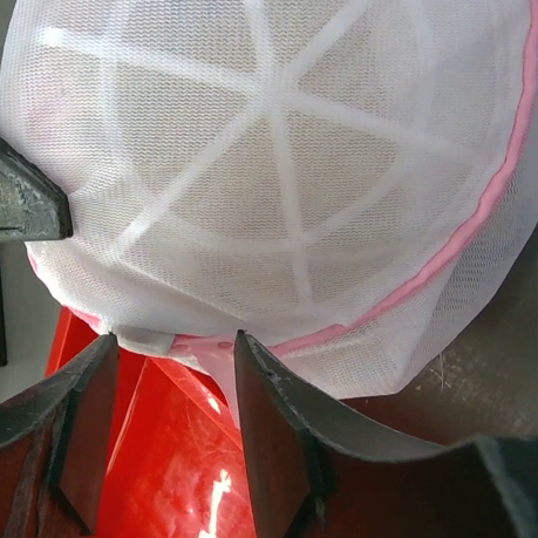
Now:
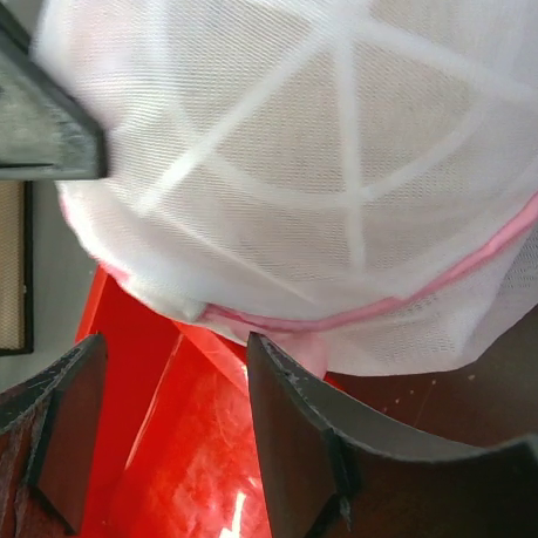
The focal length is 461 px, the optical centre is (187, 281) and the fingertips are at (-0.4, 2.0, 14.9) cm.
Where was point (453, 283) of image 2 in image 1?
[391, 309]
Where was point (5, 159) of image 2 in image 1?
out of view
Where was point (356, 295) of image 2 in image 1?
[306, 324]
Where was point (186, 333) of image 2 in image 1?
[154, 362]
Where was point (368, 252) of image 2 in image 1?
[314, 286]
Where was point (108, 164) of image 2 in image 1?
[71, 224]
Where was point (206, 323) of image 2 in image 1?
[172, 354]
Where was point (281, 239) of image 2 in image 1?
[236, 280]
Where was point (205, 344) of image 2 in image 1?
[172, 371]
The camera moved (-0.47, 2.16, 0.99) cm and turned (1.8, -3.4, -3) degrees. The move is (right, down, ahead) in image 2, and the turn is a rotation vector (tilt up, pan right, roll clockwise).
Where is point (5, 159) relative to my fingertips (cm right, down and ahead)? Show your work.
Match in image 1: out of view, so can't triangulate
Depth ≈ 13.2 cm
Right of the camera = (x − centre x) × depth ÷ focal length = (5 − 187) × 13.2 ÷ 461 = -5.2 cm
Down from the camera = (y − centre y) × depth ÷ focal length = (159 − 281) × 13.2 ÷ 461 = -3.5 cm
Offset = (right, down, depth) − fingertips = (-5.2, -3.5, 13.2) − (-0.4, 2.0, 14.9) = (-4.8, -5.5, -1.7) cm
Between the fingers? no
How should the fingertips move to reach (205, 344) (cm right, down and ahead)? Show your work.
Match in image 1: (172, 371)
Lens distortion: small
With the camera's turn undone = (172, 371) rotated by (-1.8, 3.4, 3) degrees = (194, 386)
Parallax in y = 386 − 344 = 42 px
Pixels from centre = 386 − 281 = 105 px
Depth = (focal length × move down − pixels from centre × move ahead) ÷ parallax = (461 × 2.16 − 105 × 0.99) ÷ 42 = (995.76 − 103.95) ÷ 42 = 891.81 ÷ 42 = 21.2 cm
Right of the camera = (x − centre x) × depth ÷ focal length = (205 − 187) × 21.2 ÷ 461 = 0.8 cm
Down from the camera = (y − centre y) × depth ÷ focal length = (344 − 281) × 21.2 ÷ 461 = 2.9 cm
Offset = (right, down, depth) − fingertips = (0.8, 2.9, 21.2) − (-0.4, 2.0, 14.9) = (1.2, 0.9, 6.3) cm
Between the fingers? no
